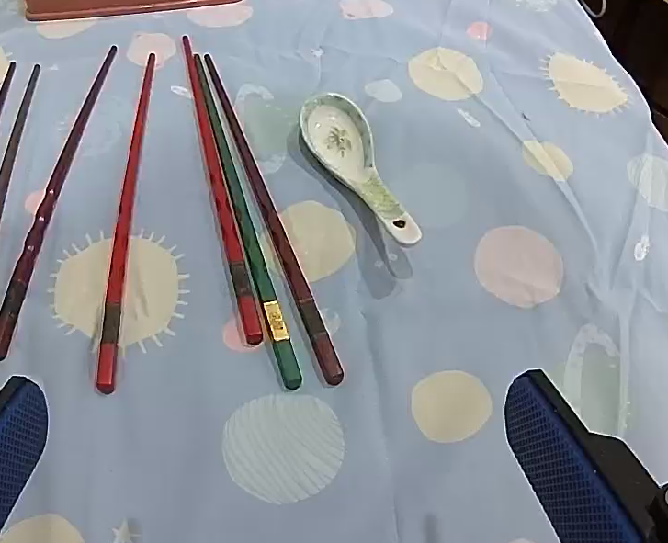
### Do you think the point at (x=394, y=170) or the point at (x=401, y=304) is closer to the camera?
The point at (x=401, y=304)

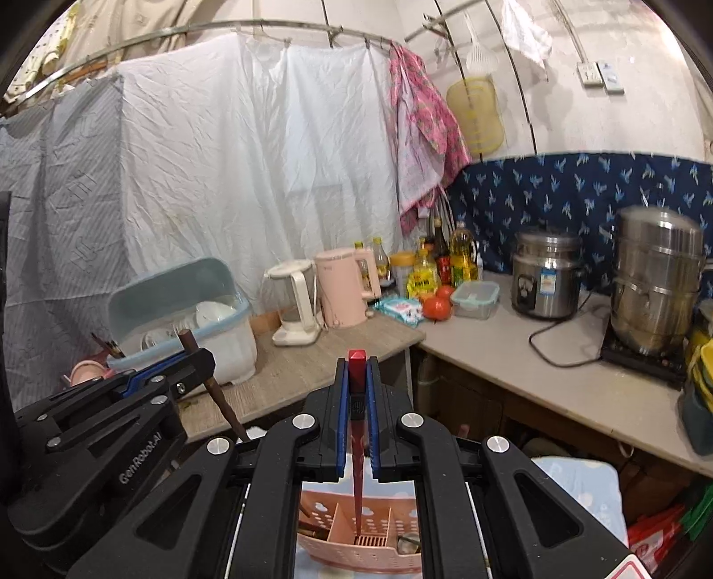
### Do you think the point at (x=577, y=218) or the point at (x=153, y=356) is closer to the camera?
The point at (x=153, y=356)

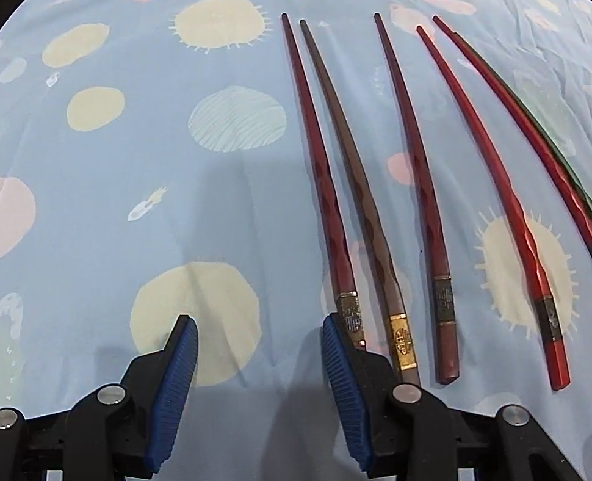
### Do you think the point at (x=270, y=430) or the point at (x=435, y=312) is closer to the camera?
The point at (x=270, y=430)

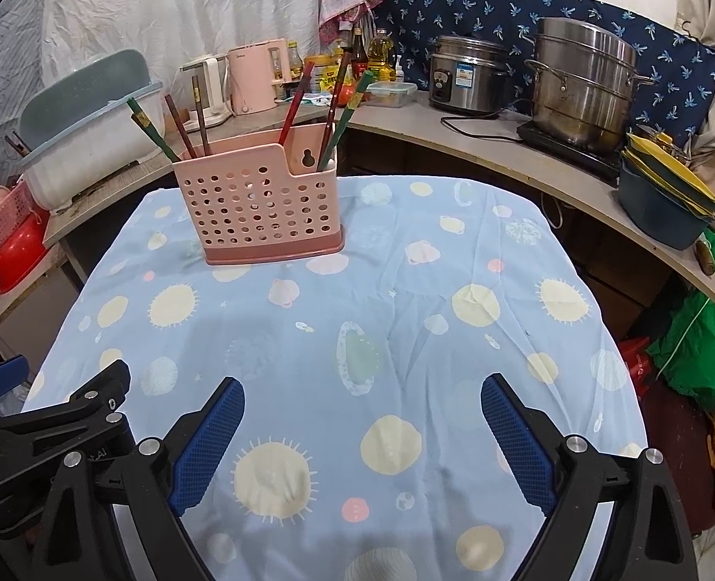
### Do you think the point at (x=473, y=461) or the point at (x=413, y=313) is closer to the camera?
The point at (x=473, y=461)

